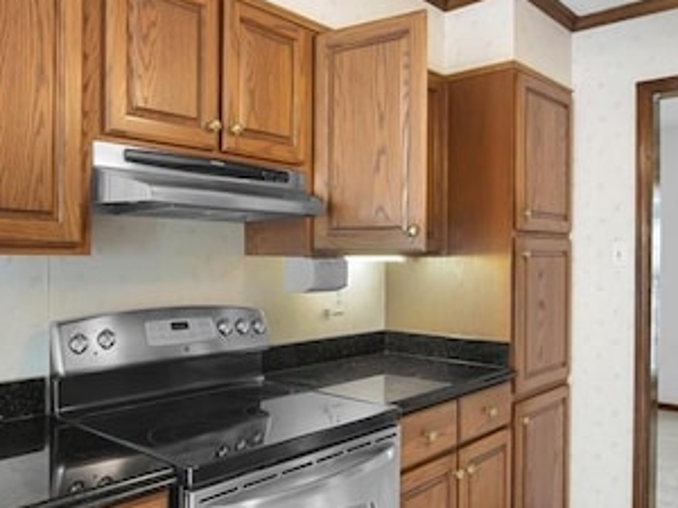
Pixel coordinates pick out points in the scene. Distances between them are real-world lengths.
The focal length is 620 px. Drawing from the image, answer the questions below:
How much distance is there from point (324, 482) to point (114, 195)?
903 mm

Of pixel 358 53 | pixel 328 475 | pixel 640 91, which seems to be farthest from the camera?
pixel 640 91

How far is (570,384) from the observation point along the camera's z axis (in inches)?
121

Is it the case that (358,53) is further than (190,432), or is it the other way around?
(358,53)

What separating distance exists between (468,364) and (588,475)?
3.05ft

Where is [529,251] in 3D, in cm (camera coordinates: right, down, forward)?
(81, -1, 272)

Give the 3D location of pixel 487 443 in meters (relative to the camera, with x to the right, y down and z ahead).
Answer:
(0.56, 0.73, 2.38)

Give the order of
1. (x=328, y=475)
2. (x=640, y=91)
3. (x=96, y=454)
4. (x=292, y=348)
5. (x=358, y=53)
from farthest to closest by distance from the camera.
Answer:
(x=640, y=91) > (x=292, y=348) > (x=358, y=53) > (x=328, y=475) > (x=96, y=454)

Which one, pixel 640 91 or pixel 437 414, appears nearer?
pixel 437 414

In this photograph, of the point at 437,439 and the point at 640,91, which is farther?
the point at 640,91

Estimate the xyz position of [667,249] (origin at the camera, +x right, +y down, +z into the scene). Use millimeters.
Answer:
(2915, -32, 5714)

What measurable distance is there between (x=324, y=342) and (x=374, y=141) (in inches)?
37.7

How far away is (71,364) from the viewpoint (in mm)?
1641

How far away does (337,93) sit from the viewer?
2.09 m

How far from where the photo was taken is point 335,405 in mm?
1870

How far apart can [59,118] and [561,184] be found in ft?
7.55

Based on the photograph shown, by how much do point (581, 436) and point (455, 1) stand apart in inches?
84.7

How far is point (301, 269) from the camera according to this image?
2.25 m

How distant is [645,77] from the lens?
294 cm

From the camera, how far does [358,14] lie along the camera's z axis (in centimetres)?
252

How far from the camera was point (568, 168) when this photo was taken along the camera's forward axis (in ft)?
9.99

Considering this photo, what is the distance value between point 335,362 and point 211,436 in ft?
3.80

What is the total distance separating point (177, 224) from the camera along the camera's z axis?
6.63ft
